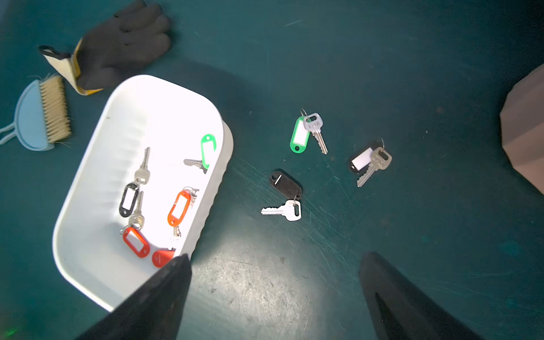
If a banner gradually covered the image from the bottom up, which of the orange tag at pixel (179,207) or the green-tagged key at pixel (299,135) would be hidden first?
the orange tag
Would shifting the black tag at pixel (129,200) to the left, in the camera's view, reduce its clearance from the green-tagged key at pixel (299,135)?
no
Moving the black tag at pixel (129,200) which way, right or left, would make it more off-centre in the picture?
left
If this shot were displayed unmirrored, unlike a selfie preview, is the orange tag at pixel (179,207) on the right or left of the green-tagged key at pixel (299,135)?
left
